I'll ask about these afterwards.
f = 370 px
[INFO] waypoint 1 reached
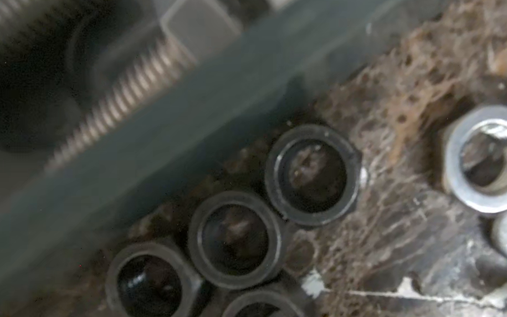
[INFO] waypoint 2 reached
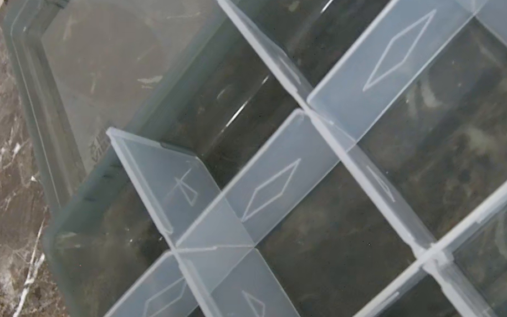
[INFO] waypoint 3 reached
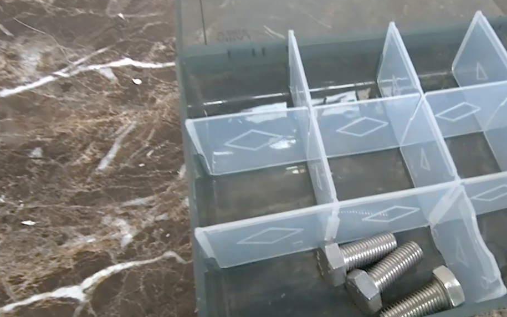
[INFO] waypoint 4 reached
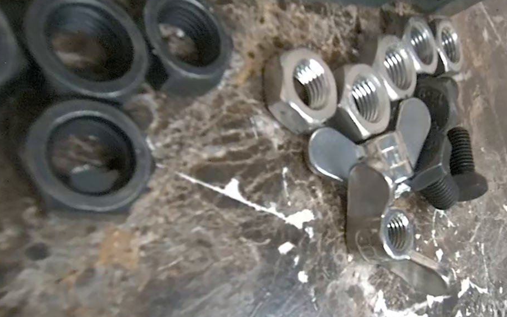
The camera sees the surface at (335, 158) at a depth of 4.8in.
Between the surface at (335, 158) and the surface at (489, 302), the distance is 5.1in.
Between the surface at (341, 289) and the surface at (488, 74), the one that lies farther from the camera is the surface at (488, 74).
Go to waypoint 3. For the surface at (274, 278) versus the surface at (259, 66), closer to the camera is the surface at (274, 278).
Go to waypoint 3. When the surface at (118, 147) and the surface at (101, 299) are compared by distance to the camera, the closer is the surface at (101, 299).
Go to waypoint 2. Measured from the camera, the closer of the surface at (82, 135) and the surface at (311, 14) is the surface at (311, 14).
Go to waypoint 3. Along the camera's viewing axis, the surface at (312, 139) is 9.1in out.
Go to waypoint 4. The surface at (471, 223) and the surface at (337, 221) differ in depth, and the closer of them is the surface at (337, 221).
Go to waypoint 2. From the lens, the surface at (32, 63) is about 13.5in away.
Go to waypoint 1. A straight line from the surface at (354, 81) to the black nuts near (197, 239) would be 1.9in long.
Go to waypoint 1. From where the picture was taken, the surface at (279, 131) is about 3.6in away.
